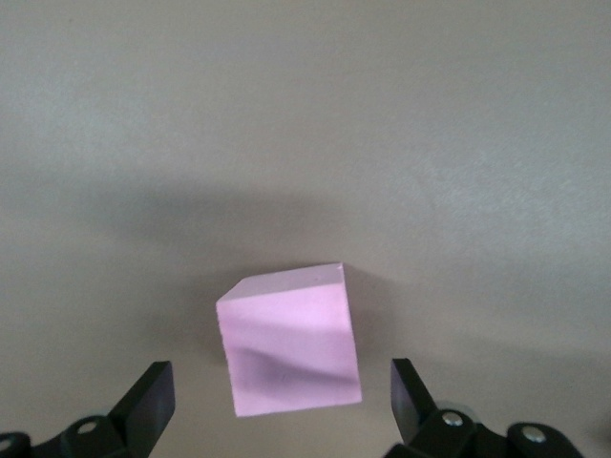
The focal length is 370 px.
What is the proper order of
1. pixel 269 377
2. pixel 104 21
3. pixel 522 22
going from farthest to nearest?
pixel 104 21, pixel 522 22, pixel 269 377

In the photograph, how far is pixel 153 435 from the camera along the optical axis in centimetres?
12.8

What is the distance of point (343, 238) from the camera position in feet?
0.745

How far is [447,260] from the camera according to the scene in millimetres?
223

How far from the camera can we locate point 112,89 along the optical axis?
0.233 m

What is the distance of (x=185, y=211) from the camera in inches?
9.25

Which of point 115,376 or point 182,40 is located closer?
point 182,40

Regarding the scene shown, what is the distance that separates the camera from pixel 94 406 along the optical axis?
0.253 metres

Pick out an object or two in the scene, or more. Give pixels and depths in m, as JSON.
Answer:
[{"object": "pink block", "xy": [291, 354], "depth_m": 0.175}]

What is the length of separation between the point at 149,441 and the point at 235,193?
143 millimetres

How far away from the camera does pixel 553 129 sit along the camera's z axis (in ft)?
0.692

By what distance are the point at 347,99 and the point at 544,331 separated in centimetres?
18.3

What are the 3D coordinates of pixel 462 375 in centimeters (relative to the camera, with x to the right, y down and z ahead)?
(9.6, 9.0, 22.8)

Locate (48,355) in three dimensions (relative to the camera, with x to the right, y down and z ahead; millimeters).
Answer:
(-179, 86, 253)

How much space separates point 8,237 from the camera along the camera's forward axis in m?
0.248

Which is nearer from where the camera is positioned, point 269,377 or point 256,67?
point 269,377

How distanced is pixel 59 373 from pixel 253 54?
0.820 feet

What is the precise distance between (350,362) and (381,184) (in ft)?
0.343
